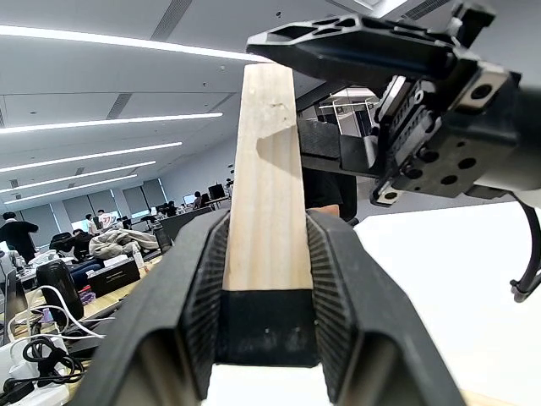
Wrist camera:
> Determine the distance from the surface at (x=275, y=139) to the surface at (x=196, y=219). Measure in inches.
2.0 inches
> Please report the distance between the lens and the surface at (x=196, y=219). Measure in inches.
3.3 inches
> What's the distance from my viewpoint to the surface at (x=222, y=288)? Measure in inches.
3.0 inches
